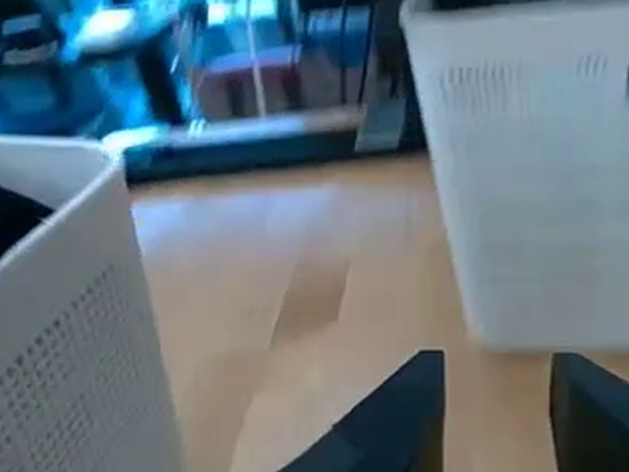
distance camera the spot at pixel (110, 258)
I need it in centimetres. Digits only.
20.8
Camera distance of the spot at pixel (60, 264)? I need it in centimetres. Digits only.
18.6
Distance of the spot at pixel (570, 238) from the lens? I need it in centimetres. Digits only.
34.7
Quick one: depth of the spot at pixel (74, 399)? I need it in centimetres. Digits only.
19.9
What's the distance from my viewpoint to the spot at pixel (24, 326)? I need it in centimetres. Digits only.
17.5
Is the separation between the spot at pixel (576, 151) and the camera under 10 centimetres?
No.
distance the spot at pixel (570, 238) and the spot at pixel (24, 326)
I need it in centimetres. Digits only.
27.8
